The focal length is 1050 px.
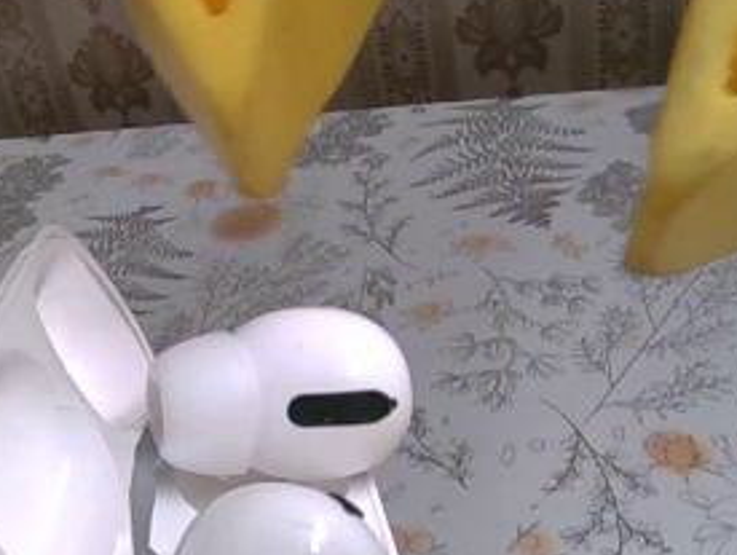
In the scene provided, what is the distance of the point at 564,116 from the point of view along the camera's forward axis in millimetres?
623

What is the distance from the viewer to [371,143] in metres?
0.64

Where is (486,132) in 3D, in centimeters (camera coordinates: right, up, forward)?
(6.6, 8.3, 61.9)

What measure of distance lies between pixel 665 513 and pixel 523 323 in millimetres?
121

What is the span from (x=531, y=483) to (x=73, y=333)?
314 mm

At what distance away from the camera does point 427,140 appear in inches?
24.59

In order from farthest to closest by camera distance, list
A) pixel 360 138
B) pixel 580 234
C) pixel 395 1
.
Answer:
pixel 395 1, pixel 360 138, pixel 580 234

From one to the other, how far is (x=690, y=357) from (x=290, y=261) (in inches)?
7.92

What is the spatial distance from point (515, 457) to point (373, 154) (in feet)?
0.88

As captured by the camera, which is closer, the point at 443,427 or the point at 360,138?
the point at 443,427

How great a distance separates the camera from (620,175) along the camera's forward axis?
55.7cm

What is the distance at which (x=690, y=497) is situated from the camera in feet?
1.21

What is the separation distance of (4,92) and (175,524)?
0.76 metres

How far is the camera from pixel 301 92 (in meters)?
0.10

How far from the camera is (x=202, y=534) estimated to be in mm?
66

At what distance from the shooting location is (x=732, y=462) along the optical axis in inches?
14.97

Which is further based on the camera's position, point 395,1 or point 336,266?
point 395,1

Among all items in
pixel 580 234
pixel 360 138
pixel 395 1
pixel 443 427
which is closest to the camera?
pixel 443 427

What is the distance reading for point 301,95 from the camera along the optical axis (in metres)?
0.10

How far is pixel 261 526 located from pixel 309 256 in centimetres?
47.5

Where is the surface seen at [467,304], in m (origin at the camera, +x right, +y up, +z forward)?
(0.043, -0.012, 0.481)

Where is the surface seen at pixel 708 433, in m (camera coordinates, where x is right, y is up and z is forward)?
(0.122, -0.057, 0.393)

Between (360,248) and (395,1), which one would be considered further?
(395,1)
